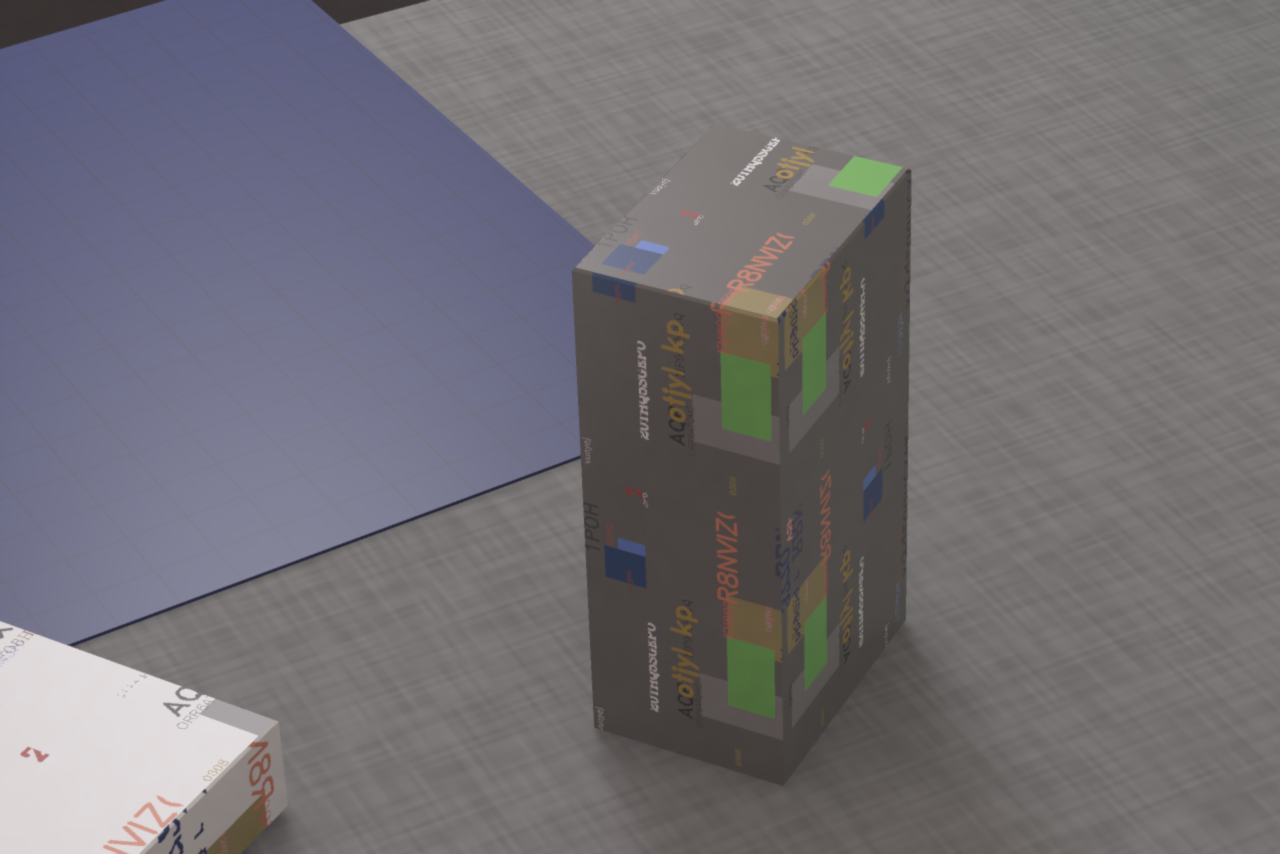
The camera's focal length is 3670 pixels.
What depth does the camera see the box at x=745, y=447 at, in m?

Roughly 1.00 metres

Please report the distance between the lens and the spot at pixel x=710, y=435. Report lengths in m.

Roughly 1.01 metres

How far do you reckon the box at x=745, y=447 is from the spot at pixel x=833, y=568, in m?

Roughly 0.07 metres

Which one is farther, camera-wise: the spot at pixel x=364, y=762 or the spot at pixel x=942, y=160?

The spot at pixel x=942, y=160

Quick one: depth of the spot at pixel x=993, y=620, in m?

Roughly 1.13 metres

